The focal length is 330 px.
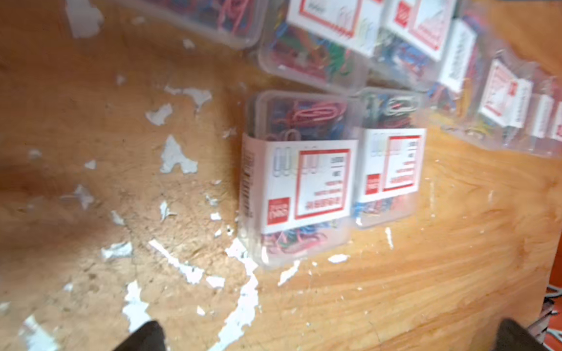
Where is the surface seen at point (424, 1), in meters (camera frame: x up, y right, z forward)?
(0.083, 0.073, 0.152)

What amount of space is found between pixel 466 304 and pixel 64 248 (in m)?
0.344

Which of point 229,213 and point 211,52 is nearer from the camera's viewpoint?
point 211,52

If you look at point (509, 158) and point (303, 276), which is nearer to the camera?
point (303, 276)

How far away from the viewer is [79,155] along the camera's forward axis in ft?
0.395

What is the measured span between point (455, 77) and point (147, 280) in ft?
0.611

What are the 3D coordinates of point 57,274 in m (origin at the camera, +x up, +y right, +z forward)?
(-0.031, -0.075, 0.128)

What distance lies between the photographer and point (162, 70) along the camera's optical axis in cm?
12.5

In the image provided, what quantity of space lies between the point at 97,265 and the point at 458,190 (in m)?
0.252

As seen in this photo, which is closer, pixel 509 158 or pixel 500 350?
pixel 500 350

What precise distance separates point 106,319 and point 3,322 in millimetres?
29

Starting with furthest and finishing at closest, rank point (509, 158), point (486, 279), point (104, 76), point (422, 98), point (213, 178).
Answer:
point (486, 279) → point (509, 158) → point (422, 98) → point (213, 178) → point (104, 76)

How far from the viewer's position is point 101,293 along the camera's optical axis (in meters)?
0.136

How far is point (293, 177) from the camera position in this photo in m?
0.135

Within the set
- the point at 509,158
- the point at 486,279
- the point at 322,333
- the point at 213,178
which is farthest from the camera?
the point at 486,279

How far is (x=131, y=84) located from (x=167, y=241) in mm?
59

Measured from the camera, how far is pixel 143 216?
0.136 m

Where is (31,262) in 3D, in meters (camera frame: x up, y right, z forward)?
(-0.026, -0.080, 0.123)

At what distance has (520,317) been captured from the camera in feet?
1.420

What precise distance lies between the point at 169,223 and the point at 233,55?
0.068 metres

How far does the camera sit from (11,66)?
0.106m

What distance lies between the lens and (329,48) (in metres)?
0.130

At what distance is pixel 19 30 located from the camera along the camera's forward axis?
4.12 inches
